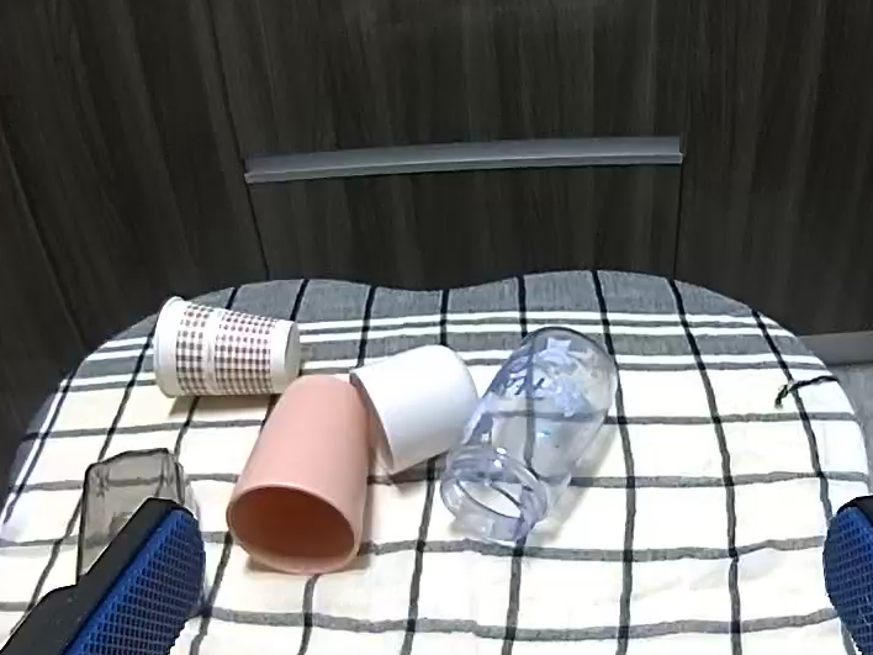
Prompt: Which has the larger depth value, the pink cup at (286, 512) or the patterned paper cup at (210, 352)?
Response: the patterned paper cup

Prompt: the patterned paper cup at (210, 352), width
Report lengths in centimeters.
Response: 6 cm

